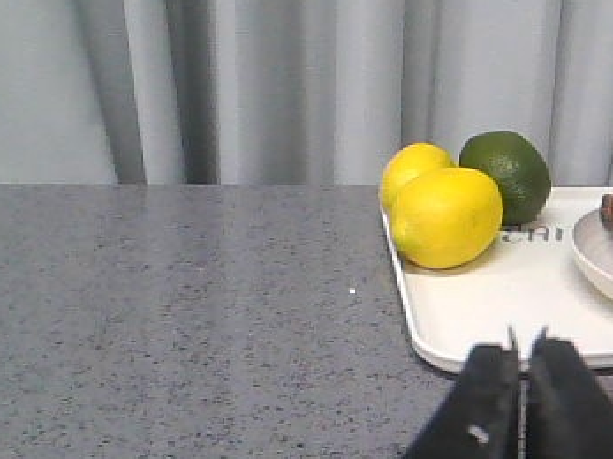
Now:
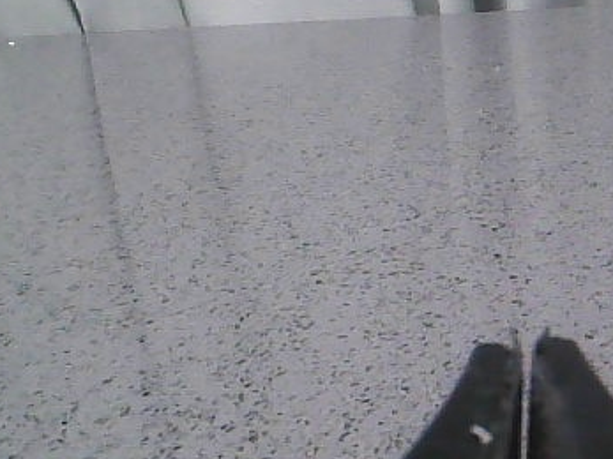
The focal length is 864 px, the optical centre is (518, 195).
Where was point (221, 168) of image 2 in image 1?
out of view
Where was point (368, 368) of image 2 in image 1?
out of view
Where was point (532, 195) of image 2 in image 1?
[221, 451]
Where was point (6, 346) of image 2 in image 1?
out of view
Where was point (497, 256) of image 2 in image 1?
out of view
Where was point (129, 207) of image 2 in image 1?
out of view
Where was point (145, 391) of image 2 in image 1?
out of view
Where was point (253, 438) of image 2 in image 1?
out of view
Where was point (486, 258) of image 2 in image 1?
out of view
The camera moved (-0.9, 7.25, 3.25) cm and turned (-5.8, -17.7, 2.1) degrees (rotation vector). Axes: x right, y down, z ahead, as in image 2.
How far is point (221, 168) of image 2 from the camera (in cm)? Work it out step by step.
Match in image 1: out of view, so can't triangulate
Depth by eye ≈ 42.9 cm
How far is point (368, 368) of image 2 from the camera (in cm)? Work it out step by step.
Match in image 1: out of view, so can't triangulate
Depth by eye ≈ 26.3 cm
